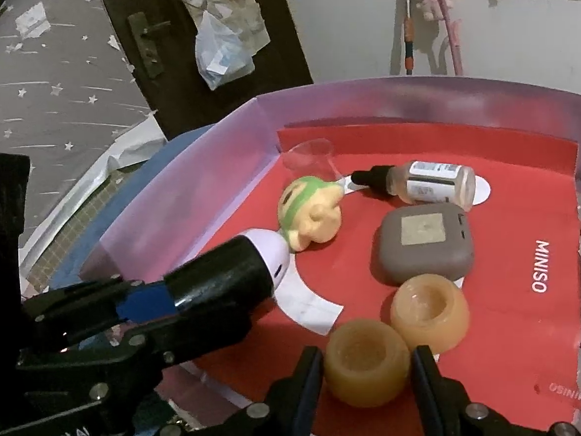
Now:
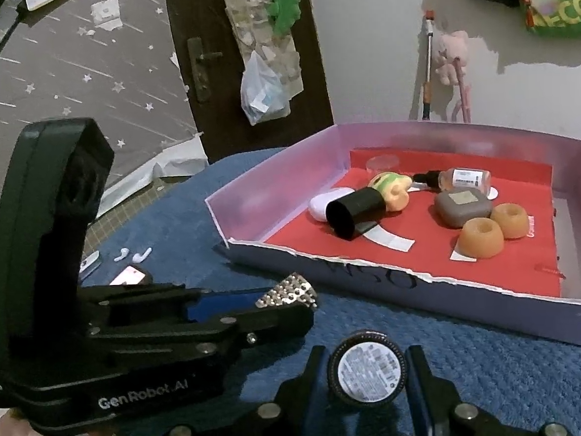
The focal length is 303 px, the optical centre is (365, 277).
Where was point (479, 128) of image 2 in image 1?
[464, 83]
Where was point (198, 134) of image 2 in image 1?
[152, 113]
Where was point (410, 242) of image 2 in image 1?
[336, 311]
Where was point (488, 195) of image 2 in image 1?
[473, 200]
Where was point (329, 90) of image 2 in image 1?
[301, 37]
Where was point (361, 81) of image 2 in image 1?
[334, 24]
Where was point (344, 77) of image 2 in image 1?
[315, 22]
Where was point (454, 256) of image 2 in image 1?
hidden
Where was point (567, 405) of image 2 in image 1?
out of view
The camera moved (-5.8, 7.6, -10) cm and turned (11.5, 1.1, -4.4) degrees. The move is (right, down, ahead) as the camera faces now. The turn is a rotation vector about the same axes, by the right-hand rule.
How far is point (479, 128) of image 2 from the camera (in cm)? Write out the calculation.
Same point in image 1: (464, 83)
Lens distortion: too large to triangulate
Depth by eye ≈ 28.9 cm
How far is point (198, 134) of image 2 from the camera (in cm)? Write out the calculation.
Same point in image 1: (152, 113)
Lens distortion: too large to triangulate
Depth by eye ≈ 82.0 cm
